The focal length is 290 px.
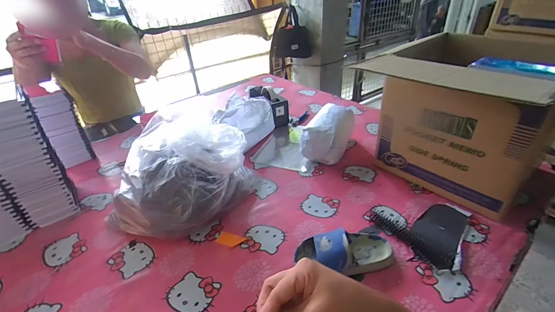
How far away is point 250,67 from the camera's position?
2217mm

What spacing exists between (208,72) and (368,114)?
50.25 inches

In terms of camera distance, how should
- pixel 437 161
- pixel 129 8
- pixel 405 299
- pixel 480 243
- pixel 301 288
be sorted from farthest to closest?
1. pixel 129 8
2. pixel 437 161
3. pixel 480 243
4. pixel 405 299
5. pixel 301 288

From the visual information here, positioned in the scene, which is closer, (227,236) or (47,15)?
(227,236)

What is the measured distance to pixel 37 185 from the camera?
1.998 ft

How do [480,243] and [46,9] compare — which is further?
[46,9]

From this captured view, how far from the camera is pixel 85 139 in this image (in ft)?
2.808

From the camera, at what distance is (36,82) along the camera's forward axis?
2.996 feet

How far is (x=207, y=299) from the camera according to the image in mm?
488

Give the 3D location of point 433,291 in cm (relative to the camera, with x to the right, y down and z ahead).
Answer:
(25.7, 22.4, 47.4)

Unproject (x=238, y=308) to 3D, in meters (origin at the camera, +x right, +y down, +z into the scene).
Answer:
(-0.065, 0.249, 0.470)

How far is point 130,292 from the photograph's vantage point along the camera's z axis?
0.504m

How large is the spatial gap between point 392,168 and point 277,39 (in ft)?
6.106

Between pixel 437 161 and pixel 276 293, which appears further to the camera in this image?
pixel 437 161

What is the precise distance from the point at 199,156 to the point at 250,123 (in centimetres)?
31.8

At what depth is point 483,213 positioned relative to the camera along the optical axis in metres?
0.593

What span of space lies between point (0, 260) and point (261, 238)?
1.715 feet

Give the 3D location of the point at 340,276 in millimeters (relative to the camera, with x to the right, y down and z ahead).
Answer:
(66, 126, 300)

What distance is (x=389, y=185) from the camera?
2.282 feet

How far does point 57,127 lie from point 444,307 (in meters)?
0.985

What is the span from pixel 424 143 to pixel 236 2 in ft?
5.838

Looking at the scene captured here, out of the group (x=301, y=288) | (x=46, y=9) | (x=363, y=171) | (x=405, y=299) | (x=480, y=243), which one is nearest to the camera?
(x=301, y=288)

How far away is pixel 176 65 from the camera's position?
1.804 meters
